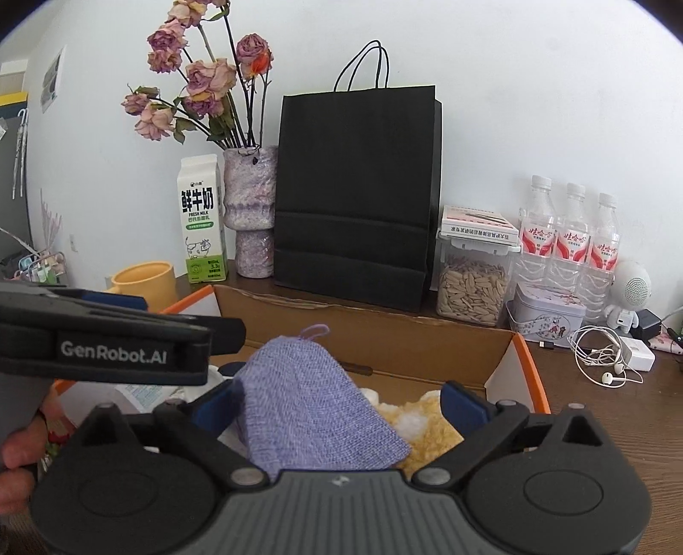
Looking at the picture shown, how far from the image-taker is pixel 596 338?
362 millimetres

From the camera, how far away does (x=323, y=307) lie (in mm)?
305

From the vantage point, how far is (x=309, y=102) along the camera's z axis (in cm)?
41.5

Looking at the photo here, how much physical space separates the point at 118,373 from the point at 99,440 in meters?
0.03

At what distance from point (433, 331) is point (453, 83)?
0.42 meters

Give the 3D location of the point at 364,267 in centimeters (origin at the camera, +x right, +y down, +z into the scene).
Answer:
(3.3, -6.1, 47.0)

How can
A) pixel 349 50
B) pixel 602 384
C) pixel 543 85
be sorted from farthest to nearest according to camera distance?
pixel 349 50
pixel 543 85
pixel 602 384

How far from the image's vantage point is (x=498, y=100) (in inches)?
15.19

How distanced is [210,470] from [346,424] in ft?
0.25

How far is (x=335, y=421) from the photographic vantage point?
0.12 meters

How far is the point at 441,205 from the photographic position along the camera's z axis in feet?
1.61

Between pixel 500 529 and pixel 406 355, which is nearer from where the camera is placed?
pixel 500 529

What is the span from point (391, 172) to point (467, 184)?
0.497 ft

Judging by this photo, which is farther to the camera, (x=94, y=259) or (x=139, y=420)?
(x=94, y=259)

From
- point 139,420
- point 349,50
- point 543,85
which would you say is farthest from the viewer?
point 349,50

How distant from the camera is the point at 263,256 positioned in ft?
1.83

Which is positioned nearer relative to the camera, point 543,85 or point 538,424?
point 538,424

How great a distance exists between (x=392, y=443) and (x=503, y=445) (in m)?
0.06

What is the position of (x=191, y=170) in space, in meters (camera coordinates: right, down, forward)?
(-0.263, -0.240, 0.475)

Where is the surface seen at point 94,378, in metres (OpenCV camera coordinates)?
(-0.078, 0.022, 0.075)

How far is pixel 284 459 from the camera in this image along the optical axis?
10.9 centimetres

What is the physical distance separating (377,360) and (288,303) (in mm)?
107

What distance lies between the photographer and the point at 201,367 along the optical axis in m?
0.10
